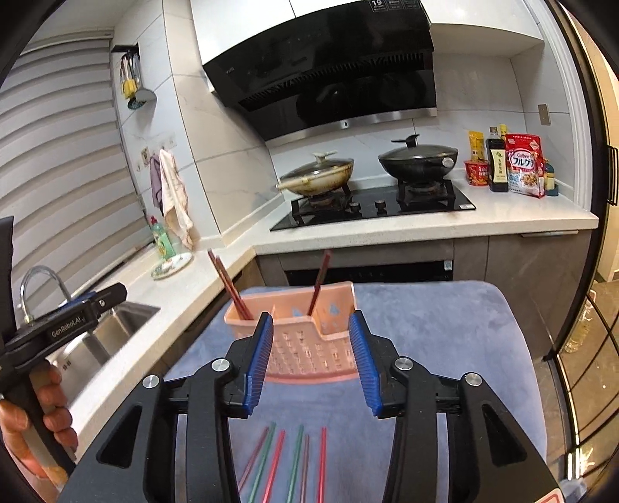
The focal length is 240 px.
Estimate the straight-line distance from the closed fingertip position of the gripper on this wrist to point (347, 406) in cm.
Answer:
26.0

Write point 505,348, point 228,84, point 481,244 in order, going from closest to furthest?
point 505,348 < point 481,244 < point 228,84

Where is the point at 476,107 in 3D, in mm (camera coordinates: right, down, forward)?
(814, -751, 790)

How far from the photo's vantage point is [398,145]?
1.041 metres

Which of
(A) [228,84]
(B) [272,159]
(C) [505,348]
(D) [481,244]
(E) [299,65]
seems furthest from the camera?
(B) [272,159]

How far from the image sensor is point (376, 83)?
795mm

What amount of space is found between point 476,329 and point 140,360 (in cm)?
70.0

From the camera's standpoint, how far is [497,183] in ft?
2.361

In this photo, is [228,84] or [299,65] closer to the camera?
[299,65]

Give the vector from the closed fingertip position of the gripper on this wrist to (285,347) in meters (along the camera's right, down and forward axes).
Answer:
(-0.037, 0.089, 0.199)

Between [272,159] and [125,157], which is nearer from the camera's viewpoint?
[125,157]

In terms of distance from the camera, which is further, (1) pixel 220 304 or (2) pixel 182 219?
(2) pixel 182 219

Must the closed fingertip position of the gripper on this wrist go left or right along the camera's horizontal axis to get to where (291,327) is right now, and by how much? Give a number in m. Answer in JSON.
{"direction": "left", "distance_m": 0.027}

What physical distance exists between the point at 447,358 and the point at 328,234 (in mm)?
530

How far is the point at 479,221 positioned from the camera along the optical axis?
22.28 inches

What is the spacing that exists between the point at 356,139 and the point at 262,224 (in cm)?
63.7

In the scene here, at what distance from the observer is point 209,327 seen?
56.4 cm

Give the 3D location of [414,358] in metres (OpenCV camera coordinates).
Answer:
(0.171, 0.164, 0.349)

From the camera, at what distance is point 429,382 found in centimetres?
6.5

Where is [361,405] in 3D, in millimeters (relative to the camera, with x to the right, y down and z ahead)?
(75, 215, 304)

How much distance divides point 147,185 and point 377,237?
1.036 meters

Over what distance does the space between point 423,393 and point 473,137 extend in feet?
4.111

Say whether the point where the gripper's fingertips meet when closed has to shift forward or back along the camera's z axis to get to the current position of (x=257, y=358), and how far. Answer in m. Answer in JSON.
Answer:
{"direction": "back", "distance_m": 0.045}

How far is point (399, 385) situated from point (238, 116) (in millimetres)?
1254

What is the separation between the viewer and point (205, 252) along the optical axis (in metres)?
0.932

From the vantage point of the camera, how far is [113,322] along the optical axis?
67.1 cm

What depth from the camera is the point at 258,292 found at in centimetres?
66.6
